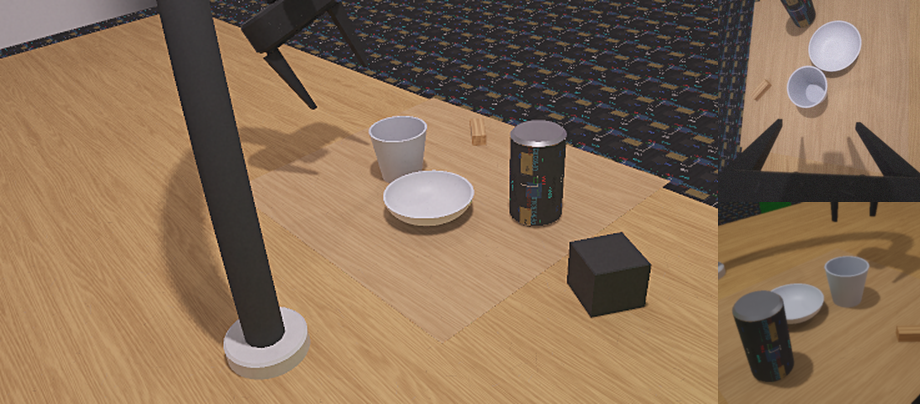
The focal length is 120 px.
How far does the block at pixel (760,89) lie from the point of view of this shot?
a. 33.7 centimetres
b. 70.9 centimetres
a. 33.7 centimetres
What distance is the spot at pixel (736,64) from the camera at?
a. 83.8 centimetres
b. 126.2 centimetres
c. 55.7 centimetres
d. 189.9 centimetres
b. 126.2 centimetres
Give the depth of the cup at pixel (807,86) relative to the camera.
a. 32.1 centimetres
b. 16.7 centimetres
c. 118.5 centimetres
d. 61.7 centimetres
a. 32.1 centimetres
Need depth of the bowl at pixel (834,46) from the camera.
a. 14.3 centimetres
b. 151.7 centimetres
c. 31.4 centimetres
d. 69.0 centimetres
c. 31.4 centimetres
